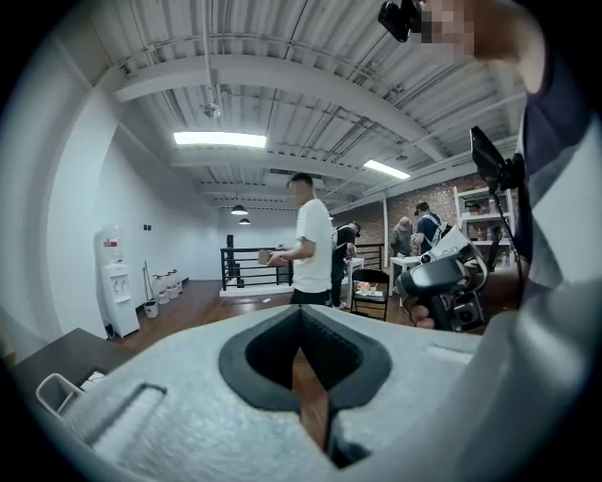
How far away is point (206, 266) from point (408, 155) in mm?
6830

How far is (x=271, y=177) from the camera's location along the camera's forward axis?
3203 mm

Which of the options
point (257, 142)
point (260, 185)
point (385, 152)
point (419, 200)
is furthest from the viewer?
point (260, 185)

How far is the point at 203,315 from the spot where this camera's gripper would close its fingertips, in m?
2.42

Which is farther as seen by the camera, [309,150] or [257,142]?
[309,150]

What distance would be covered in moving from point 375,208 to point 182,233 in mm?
5588

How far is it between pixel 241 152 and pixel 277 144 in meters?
0.75

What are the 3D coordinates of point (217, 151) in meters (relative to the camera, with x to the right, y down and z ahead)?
(-1.646, -1.717, 2.342)

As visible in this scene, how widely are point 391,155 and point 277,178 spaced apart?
2692 millimetres

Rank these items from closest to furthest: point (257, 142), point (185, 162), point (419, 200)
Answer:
1. point (257, 142)
2. point (185, 162)
3. point (419, 200)

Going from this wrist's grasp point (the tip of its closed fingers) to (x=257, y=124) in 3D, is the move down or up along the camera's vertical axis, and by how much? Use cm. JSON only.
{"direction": "up", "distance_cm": 184.4}

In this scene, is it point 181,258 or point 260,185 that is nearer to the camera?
point 181,258

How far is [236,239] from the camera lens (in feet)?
16.20

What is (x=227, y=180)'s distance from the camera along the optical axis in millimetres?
3870

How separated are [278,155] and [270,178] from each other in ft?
2.08

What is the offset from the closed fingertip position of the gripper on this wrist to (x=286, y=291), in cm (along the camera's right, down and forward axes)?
(-31.4, 110.8, 283.2)

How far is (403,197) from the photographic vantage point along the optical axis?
3304 mm

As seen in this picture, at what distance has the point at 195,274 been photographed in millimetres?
3643

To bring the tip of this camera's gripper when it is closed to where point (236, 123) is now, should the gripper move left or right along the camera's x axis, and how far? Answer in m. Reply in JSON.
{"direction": "left", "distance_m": 1.013}

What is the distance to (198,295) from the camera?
245.1 centimetres

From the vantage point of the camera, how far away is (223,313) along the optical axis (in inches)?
72.89

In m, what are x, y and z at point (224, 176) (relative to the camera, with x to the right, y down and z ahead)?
(-2.180, -1.744, 3.610)

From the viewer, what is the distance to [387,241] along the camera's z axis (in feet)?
12.40

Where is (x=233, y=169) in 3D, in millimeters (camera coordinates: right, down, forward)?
(-1737, -1756, 3303)

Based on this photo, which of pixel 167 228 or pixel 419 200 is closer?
pixel 167 228

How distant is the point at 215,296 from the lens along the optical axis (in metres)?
2.53

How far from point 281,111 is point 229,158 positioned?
1404 mm
